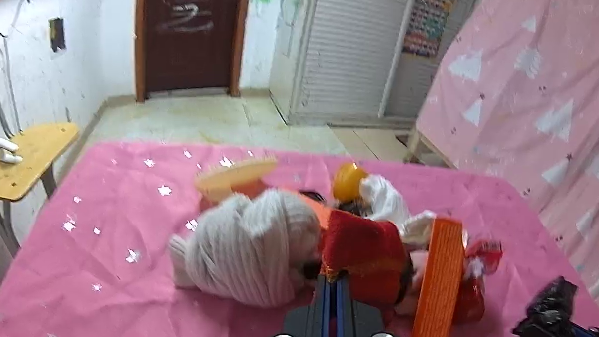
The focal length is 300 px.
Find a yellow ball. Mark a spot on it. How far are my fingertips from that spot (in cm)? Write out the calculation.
Where the fingertips would meet: at (331, 286), depth ~ 13.1 cm
Yellow ball: at (348, 179), depth ~ 27.4 cm
Forward = object depth - fingertip depth = 27.4 - 13.1 = 14.3 cm
Right of the fingertips ~ 1.5 cm
Down from the fingertips ~ -5.9 cm
Total distance = sqrt(forward**2 + right**2 + down**2) = sqrt(14.3**2 + 1.5**2 + (-5.9)**2) = 15.5 cm
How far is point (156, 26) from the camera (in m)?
1.794
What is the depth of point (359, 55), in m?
1.969
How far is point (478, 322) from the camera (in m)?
0.214
